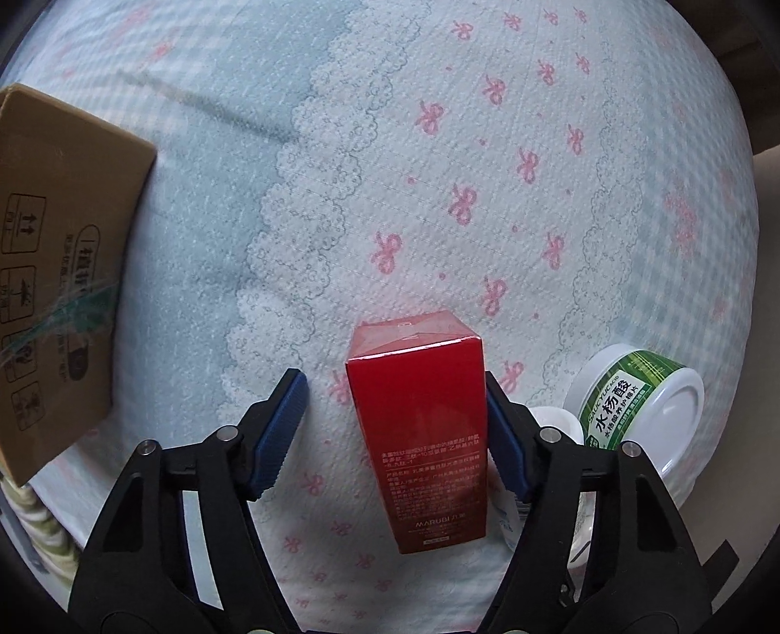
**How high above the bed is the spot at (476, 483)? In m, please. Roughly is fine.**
0.04

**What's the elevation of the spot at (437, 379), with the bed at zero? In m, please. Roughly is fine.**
0.04

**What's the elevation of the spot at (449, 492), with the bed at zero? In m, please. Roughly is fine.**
0.04

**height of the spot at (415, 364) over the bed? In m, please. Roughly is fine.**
0.04

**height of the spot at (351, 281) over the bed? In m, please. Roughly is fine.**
0.00

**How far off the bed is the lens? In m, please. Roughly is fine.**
0.12

